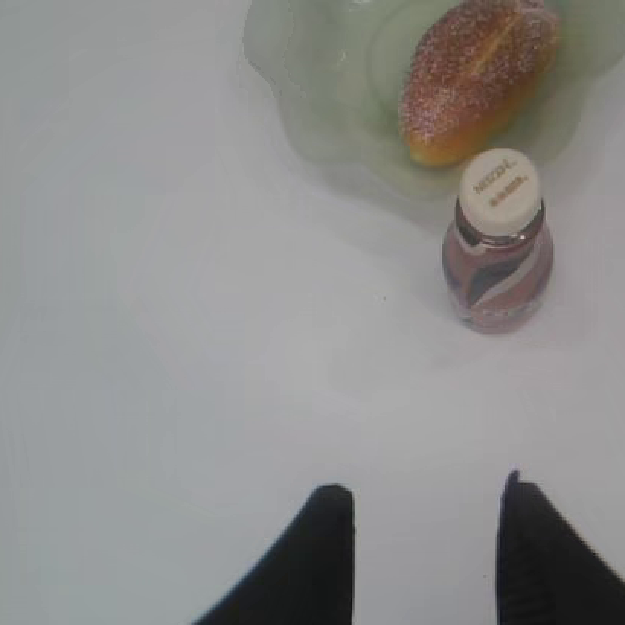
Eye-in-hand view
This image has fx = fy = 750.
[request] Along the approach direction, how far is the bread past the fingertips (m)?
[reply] Around 0.336 metres.
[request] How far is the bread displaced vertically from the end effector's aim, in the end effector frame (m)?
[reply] Up 0.068 metres.
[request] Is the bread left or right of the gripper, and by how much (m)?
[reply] Right 0.034 metres.
